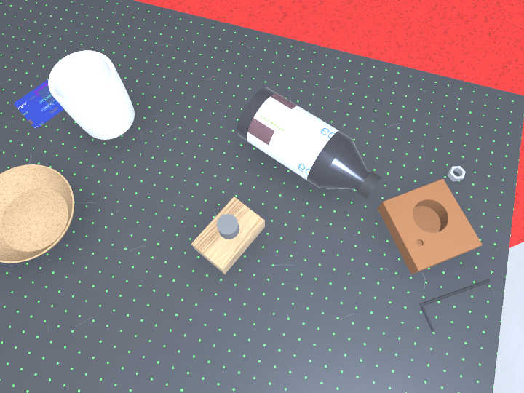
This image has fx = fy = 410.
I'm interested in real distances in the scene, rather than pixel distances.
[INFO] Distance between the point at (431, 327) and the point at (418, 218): 12 cm
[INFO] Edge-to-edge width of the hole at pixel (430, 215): 4 cm
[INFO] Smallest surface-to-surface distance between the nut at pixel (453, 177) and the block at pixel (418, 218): 2 cm
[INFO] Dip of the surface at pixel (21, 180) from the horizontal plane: 55°
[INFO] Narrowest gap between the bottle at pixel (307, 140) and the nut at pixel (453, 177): 9 cm
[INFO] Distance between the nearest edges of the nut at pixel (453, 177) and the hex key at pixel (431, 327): 12 cm
